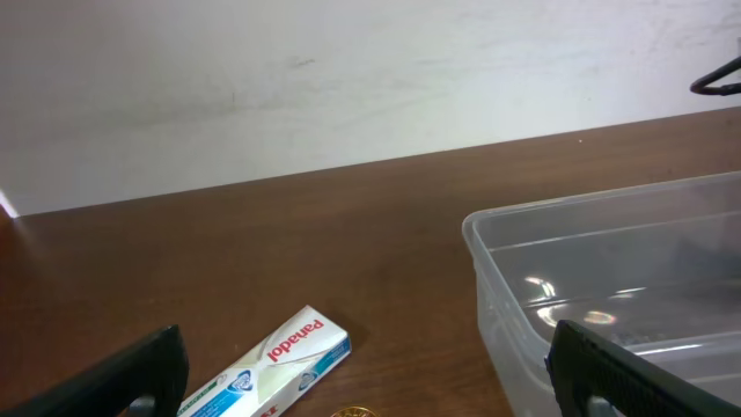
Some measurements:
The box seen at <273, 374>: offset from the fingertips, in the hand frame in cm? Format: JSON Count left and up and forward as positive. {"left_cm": 6.7, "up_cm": -14.1, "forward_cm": 10.9}
